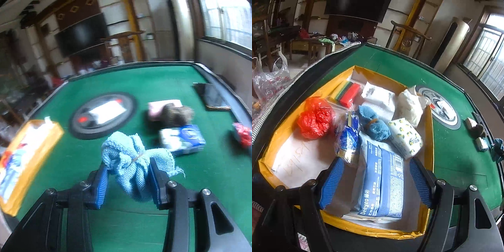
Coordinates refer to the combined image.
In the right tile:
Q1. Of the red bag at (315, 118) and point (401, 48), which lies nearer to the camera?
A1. The red bag at (315, 118)

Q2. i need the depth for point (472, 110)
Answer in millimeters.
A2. 552 millimeters

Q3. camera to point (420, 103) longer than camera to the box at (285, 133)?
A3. Yes

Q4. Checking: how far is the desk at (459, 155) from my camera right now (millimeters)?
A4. 262 millimeters

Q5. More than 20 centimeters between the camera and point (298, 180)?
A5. No

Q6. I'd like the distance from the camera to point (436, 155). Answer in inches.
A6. 9.2 inches

